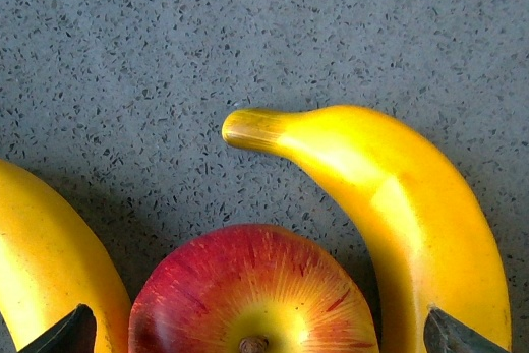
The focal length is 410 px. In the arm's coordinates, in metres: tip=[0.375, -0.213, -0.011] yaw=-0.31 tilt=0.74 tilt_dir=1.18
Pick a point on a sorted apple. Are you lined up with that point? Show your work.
Sorted apple: at (254, 346)
Spot straight below the gripper: (253, 319)
Offset right in the image ≈ 0.000 m
Offset up in the image ≈ -0.006 m
Image right, in the arm's axes = (cos(yaw), sin(yaw)) = (cos(-0.31), sin(-0.31)) = (0.952, -0.305)
Image up, in the arm's axes = (-sin(yaw), cos(yaw)) = (0.305, 0.952)
Move = offset right · image right + offset up · image up = 0.000 · (0.952, -0.305) + (-0.006) · (0.305, 0.952) = (-0.002, -0.006) m
Goal = tip + move = (0.375, -0.213) + (-0.002, -0.006) = (0.373, -0.219) m
Length of the move = √((-0.002)² + (-0.006)²) = 0.006 m
Lined up (within 0.02 m)? 0.006 < 0.02, so yes
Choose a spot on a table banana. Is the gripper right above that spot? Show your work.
Table banana: at (417, 216)
Spot straight below the gripper: (253, 319)
Offset right in the image ≈ 0.060 m
Offset up in the image ≈ 0.035 m
Image right, in the arm's axes = (cos(yaw), sin(yaw)) = (cos(-0.31), sin(-0.31)) = (0.952, -0.305)
Image up, in the arm's axes = (-sin(yaw), cos(yaw)) = (0.305, 0.952)
Move = offset right · image right + offset up · image up = 0.060 · (0.952, -0.305) + 0.035 · (0.305, 0.952) = (0.068, 0.015) m
Goal = tip + move = (0.375, -0.213) + (0.068, 0.015) = (0.443, -0.198) m
Length of the move = √(0.068² + 0.015²) = 0.070 m
Lined up (within 0.02 m)? 0.070 ≥ 0.02, so no
